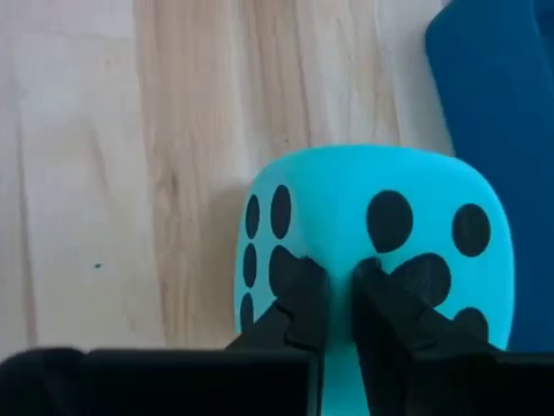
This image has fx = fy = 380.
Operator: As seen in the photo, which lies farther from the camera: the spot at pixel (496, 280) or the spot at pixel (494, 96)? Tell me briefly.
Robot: the spot at pixel (494, 96)
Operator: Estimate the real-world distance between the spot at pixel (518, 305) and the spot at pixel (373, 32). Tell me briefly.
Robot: About 0.174 m apart.
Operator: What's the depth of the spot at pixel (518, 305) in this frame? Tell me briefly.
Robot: Depth: 0.203 m.
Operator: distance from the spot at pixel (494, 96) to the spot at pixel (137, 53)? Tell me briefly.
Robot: roughly 0.167 m
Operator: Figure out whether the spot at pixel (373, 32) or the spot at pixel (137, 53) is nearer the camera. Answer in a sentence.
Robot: The spot at pixel (137, 53) is closest.
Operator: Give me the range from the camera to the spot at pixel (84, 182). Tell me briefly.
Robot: Approximately 0.152 m.
